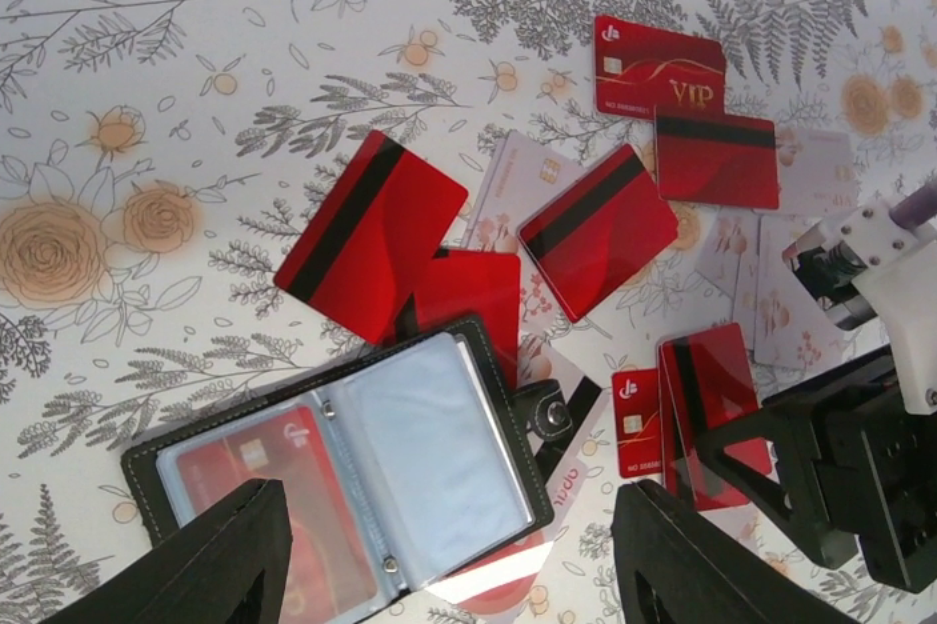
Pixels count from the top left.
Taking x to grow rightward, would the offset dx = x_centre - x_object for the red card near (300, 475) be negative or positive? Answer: positive
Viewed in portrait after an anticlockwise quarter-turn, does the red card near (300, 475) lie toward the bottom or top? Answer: bottom
